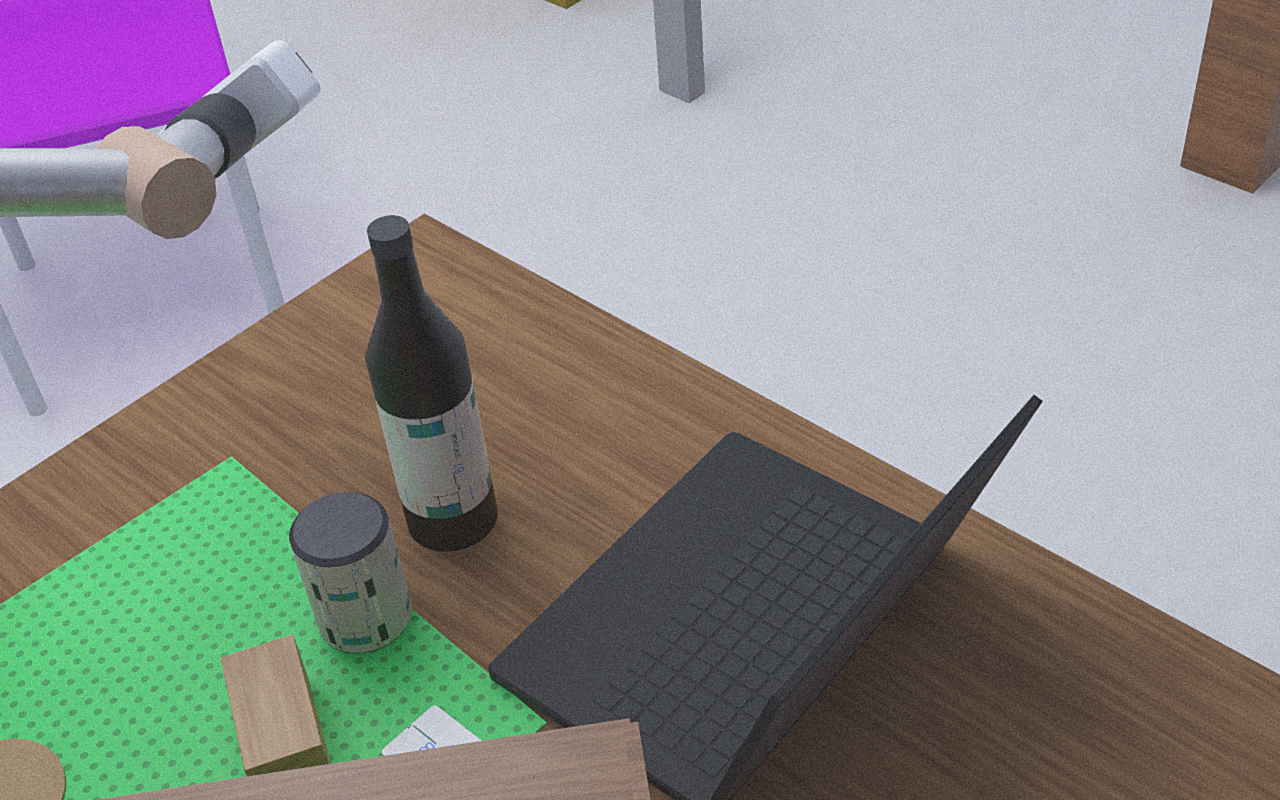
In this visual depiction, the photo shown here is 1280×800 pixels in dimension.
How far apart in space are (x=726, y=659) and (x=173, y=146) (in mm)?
537

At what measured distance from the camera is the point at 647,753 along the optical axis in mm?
1112

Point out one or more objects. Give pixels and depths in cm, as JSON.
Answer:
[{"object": "laptop", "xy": [730, 609], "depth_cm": 120.0}, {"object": "can", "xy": [351, 571], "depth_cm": 114.3}]

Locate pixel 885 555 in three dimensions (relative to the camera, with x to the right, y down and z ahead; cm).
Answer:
(19.2, 12.2, 122.8)

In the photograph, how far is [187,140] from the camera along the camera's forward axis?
43.28 inches

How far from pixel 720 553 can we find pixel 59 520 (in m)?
0.568

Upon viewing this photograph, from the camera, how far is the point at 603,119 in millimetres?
2838

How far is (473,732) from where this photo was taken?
3.772ft

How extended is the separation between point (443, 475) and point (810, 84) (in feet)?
6.002

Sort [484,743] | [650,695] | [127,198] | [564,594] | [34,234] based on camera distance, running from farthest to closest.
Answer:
[34,234] → [564,594] → [650,695] → [127,198] → [484,743]

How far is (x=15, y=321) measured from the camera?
8.295ft

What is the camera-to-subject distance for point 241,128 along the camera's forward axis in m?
1.159

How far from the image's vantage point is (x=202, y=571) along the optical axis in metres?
1.284

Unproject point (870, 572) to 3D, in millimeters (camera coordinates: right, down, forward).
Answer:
(179, 134, 1217)

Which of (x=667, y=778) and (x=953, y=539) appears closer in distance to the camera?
(x=667, y=778)

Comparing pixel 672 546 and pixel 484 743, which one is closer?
pixel 484 743

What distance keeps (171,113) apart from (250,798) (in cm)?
144.4

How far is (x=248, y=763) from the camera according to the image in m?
1.078
